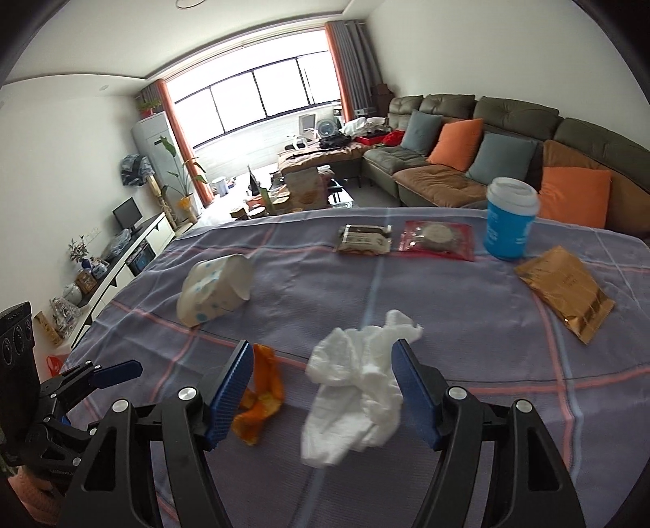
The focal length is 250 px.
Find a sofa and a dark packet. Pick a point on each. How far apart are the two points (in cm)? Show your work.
Sofa: at (466, 182), depth ≈ 111.4 cm
Dark packet: at (364, 240), depth ≈ 26.8 cm
Gap across the image ≈ 88.3 cm
Depth gap = 111.4 - 26.8 = 84.6 cm
Straight-line distance = sqrt(gap across the image^2 + depth gap^2) = sqrt(88.3^2 + 84.6^2) = 122.3 cm
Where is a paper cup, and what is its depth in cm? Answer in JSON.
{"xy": [215, 291], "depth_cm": 22.0}
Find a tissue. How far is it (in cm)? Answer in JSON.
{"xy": [354, 386], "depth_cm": 15.5}
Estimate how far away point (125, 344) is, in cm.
23.7
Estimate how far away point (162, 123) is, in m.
2.321
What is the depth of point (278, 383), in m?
0.164
